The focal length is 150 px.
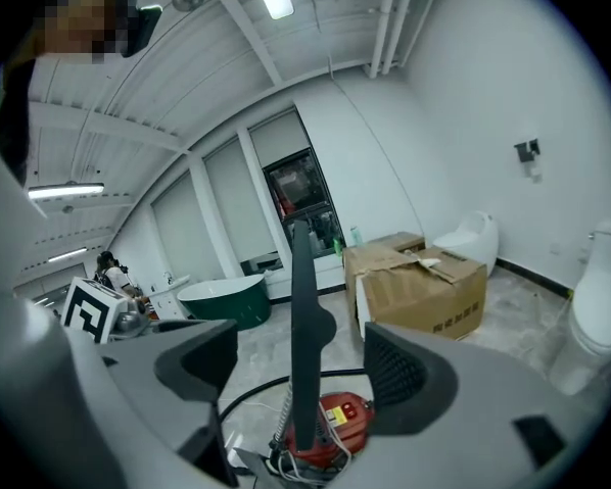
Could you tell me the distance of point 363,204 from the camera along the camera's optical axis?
5.359ft

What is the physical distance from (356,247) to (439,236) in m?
1.216

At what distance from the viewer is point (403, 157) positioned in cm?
142.8

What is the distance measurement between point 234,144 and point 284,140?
75.2 centimetres

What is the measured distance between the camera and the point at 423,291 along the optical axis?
62.4 cm

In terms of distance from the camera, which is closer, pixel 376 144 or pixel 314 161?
pixel 376 144

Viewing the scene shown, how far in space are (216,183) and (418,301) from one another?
8.765ft

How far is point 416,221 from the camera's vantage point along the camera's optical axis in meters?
1.526

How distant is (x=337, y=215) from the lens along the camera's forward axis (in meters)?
1.722

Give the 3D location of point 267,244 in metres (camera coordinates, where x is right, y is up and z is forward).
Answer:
(-0.524, -0.001, 2.063)

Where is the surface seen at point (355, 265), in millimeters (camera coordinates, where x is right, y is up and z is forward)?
(252, -109, 759)

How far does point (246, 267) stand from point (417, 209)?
2434 mm

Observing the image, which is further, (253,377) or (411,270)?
(253,377)

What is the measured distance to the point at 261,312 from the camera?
1699 millimetres

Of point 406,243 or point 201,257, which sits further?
point 201,257

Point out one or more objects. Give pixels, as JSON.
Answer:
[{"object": "red vacuum", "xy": [333, 420]}]

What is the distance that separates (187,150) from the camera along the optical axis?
1774 millimetres

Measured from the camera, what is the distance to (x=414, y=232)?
1.552 m
